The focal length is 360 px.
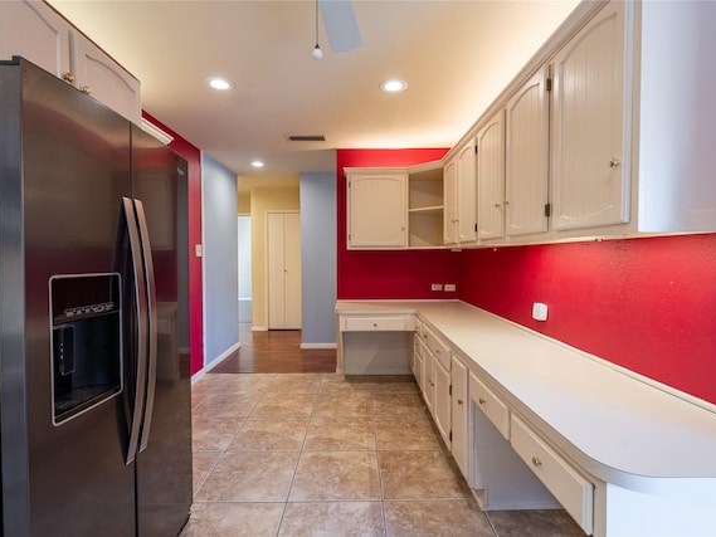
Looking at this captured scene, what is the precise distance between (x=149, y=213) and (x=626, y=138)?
1.66m

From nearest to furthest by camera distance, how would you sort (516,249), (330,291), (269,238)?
(516,249) → (330,291) → (269,238)

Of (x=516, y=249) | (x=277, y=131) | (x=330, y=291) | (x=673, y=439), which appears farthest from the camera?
(x=330, y=291)

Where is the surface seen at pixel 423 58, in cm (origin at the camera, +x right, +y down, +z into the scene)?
(39, -126, 215)

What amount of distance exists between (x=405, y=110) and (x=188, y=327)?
2283 millimetres

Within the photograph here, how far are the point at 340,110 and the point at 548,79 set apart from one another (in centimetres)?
173

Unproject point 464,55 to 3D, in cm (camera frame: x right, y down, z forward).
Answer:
(64, -127, 212)

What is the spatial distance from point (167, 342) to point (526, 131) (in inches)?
74.6

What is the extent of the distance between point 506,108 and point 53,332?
2.15 m

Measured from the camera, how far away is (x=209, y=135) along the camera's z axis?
3.48 m

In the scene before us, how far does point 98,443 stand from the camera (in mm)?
1130

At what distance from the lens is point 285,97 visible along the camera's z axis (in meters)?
2.65

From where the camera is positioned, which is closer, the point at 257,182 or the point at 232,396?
the point at 232,396

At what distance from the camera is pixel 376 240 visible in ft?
12.0

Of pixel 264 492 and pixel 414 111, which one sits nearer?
pixel 264 492

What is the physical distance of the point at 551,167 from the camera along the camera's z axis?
59.1 inches

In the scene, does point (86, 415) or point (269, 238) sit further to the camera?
point (269, 238)

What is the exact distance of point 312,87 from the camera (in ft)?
8.17

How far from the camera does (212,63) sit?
2.19 metres

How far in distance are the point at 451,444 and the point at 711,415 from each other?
1.34 m

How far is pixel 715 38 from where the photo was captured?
3.39ft

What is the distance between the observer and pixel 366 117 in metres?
3.03

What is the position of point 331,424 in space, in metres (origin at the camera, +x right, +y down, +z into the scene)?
(-0.21, 1.23, 2.82)
